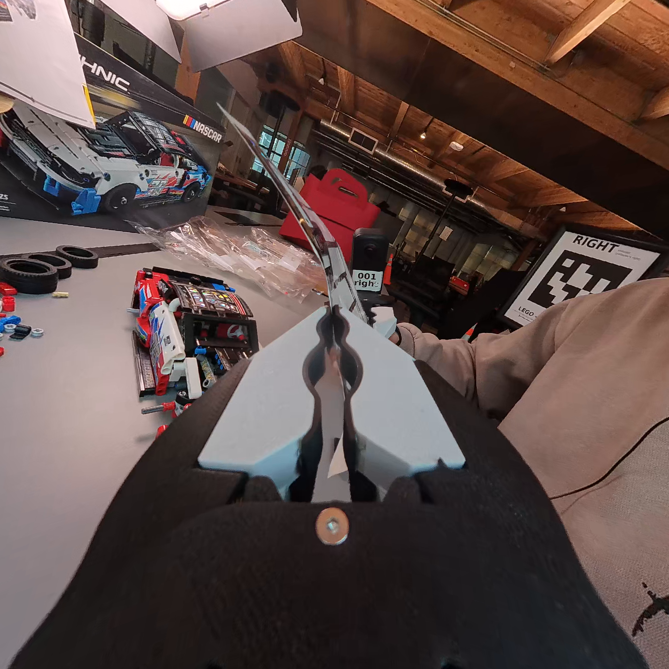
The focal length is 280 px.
Guess how far the surface at (321, 214) is from the lens. Use inches. Round it. Return JSON.
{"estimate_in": 41}
Please tell me whether the surface at (106, 76) or the surface at (159, 453) is farther from the camera. Return JSON.
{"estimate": "surface at (106, 76)"}
distance from camera to the surface at (389, 269)? Use inches. Round it. Return JSON.
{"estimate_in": 132}
How far into the scene is the surface at (178, 39), counting from the camera? Use inches. Round it. Return JSON.
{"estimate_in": 20}
Give me the range from the camera to the surface at (332, 279). Use inches. Round it. Return JSON.
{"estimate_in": 6}
The surface at (228, 356) — depth? Use inches. Round it. Return JSON.
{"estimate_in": 10}
How much distance lies between the surface at (228, 356) and the surface at (321, 214), point to point? Use inches. Round it. Return JSON.
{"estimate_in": 36}
